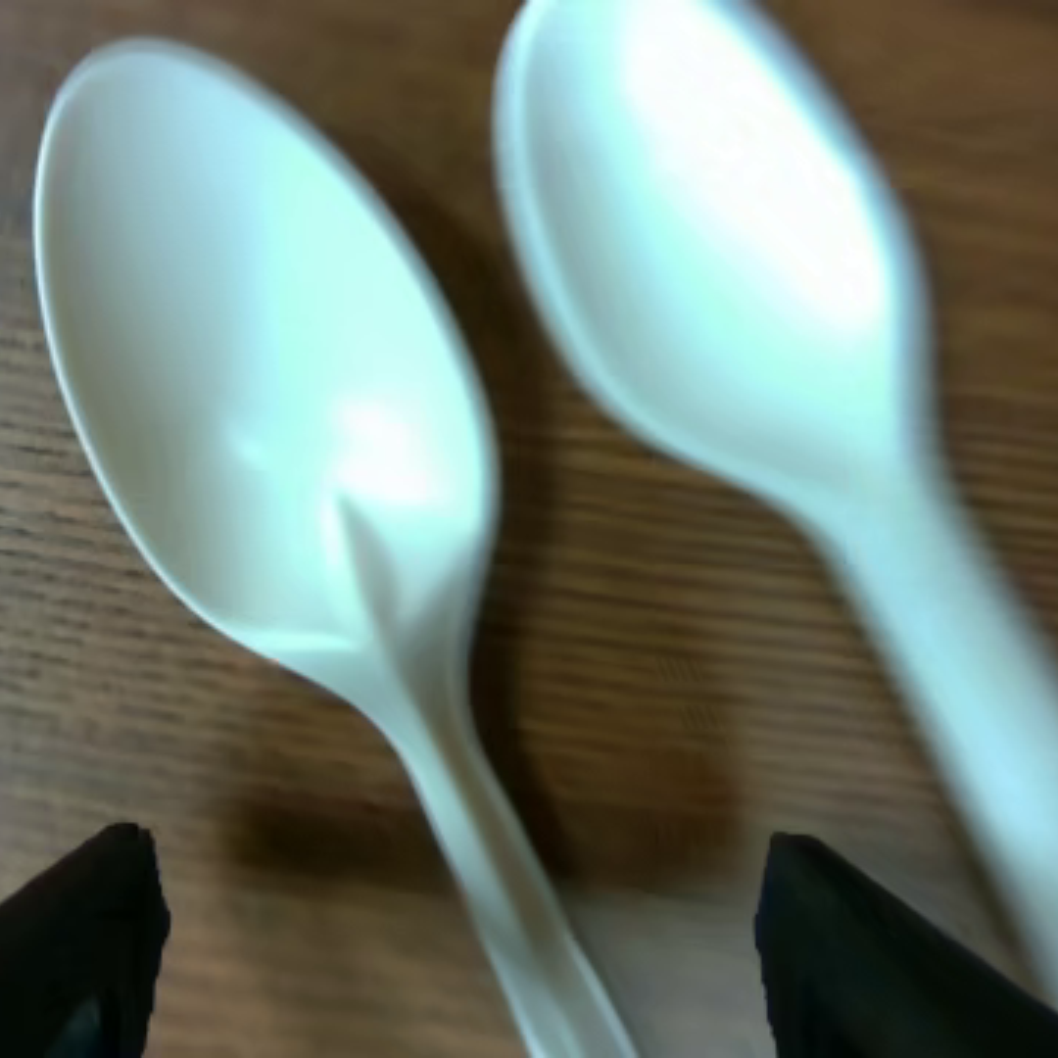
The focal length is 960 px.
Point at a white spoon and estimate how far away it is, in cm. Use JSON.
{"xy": [254, 342], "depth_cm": 9.2}
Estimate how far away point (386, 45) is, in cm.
10.0
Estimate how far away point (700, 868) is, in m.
0.106
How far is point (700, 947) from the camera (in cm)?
10.7
